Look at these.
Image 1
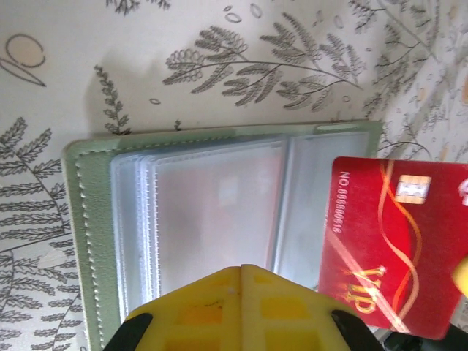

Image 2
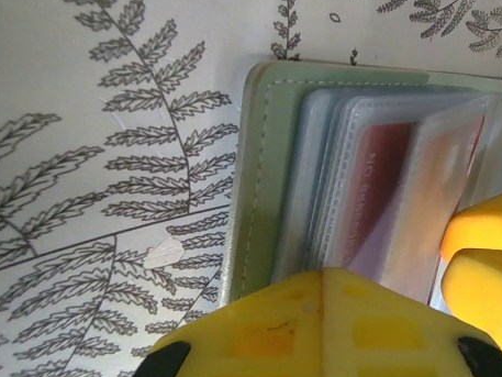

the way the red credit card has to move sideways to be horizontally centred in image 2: left.
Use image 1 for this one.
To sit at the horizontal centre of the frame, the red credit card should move left.
